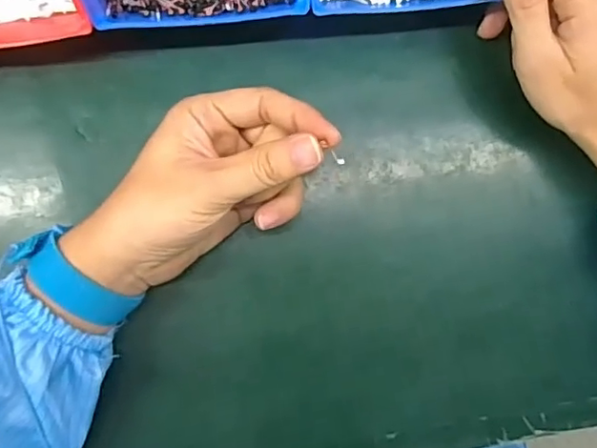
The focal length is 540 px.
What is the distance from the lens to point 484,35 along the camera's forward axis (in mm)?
341

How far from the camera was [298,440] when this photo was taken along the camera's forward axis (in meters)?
0.345

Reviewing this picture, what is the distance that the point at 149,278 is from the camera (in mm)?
306

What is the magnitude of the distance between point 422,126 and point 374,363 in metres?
0.154

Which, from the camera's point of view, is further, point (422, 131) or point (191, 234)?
point (422, 131)

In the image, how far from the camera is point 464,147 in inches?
13.73

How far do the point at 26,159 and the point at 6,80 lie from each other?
0.050 metres

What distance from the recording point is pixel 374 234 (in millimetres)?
348

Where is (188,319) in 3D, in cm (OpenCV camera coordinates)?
(-6.4, 5.4, 33.6)

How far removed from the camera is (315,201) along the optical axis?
0.344 meters

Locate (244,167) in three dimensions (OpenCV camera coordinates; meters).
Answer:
(-0.026, -0.028, 0.264)

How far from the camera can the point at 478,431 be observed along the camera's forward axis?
1.146 ft

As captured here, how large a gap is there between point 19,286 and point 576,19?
32.1cm

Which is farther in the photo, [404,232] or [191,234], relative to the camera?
[404,232]

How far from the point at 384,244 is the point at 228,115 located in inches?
5.26

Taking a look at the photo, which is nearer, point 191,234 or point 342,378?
point 191,234

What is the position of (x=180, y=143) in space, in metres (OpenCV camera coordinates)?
(-0.058, -0.041, 0.274)

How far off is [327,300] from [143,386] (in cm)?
11.7

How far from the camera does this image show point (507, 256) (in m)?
0.349

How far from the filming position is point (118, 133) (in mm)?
341

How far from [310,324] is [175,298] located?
8.2 centimetres
